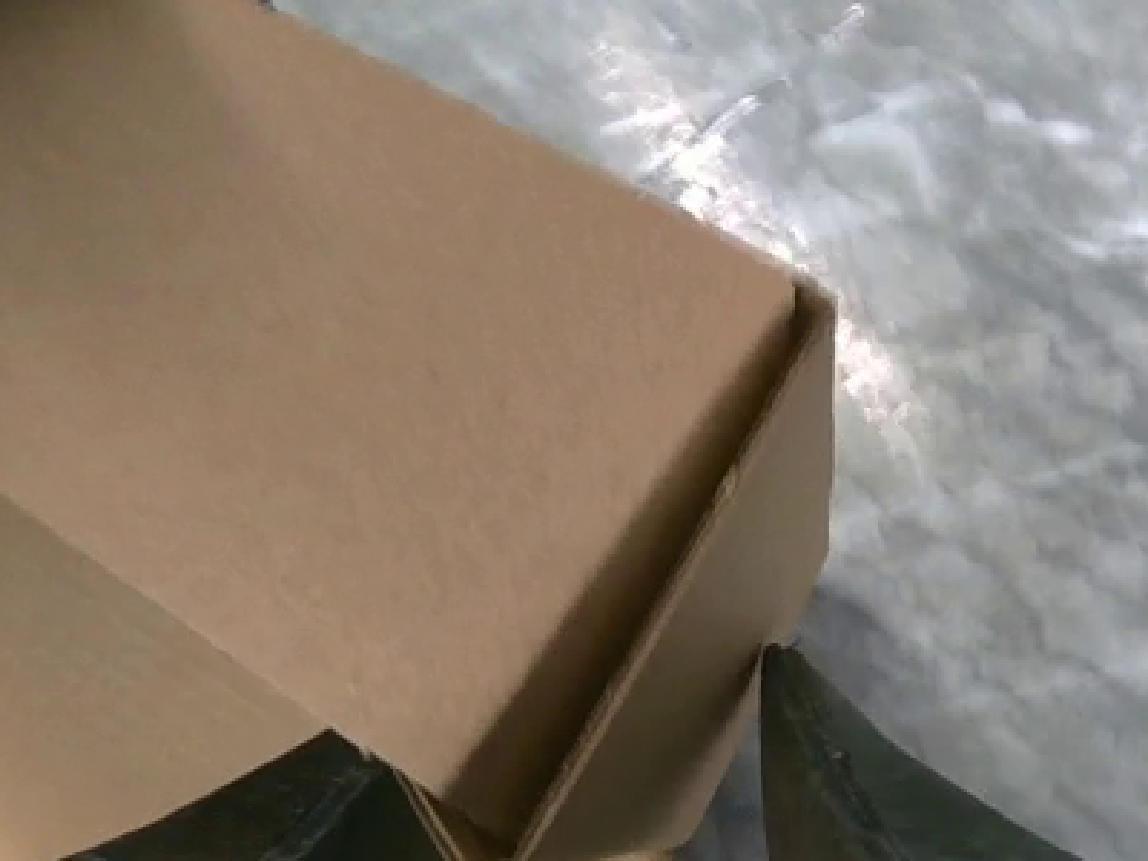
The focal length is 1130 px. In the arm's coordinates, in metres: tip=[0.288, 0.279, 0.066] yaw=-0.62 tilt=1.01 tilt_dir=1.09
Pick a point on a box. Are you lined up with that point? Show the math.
Box: pixel (294, 340)
Going straight down, the gripper lands at: (615, 673)
Offset right in the picture ~ -0.007 m
Offset up in the picture ~ 0.027 m
Picture right, in the arm's axes = (cos(yaw), sin(yaw)) = (cos(-0.62), sin(-0.62)) = (0.814, -0.581)
Picture up, in the arm's axes = (-sin(yaw), cos(yaw)) = (0.581, 0.814)
Move = offset right * picture right + offset up * picture up = -0.007 * (0.814, -0.581) + 0.027 * (0.581, 0.814) = (0.010, 0.026) m
Goal = tip + move = (0.288, 0.279) + (0.010, 0.026) = (0.298, 0.305) m
Length of the move = sqrt(0.010**2 + 0.026**2) = 0.028 m
Lined up (within 0.02 m)? 0.028 >= 0.02, so no
